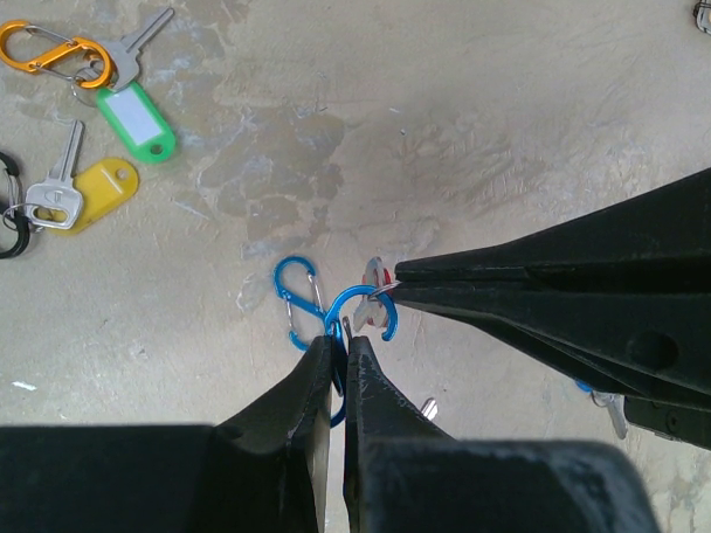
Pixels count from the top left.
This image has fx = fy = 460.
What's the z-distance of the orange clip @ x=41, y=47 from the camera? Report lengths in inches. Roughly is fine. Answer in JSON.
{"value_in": 9}
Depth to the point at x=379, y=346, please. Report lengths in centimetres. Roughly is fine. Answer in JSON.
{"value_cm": 26}
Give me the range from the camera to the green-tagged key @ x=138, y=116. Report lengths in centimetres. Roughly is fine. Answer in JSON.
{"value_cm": 22}
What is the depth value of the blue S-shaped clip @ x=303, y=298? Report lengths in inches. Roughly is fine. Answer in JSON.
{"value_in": 10}
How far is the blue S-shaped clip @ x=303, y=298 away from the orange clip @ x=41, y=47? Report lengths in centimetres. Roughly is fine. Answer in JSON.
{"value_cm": 17}
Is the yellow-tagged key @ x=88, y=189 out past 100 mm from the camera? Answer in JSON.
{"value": true}
